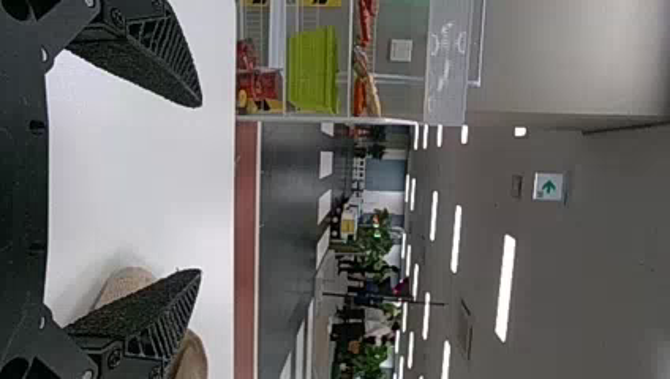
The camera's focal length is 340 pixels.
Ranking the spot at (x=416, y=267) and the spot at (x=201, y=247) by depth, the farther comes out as the spot at (x=416, y=267).
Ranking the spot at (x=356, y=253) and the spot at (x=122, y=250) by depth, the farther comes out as the spot at (x=356, y=253).
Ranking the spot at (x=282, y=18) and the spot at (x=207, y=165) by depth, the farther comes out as the spot at (x=282, y=18).
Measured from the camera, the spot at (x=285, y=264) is fourteen feet away.
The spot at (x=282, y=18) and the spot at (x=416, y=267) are twenty-five feet apart.
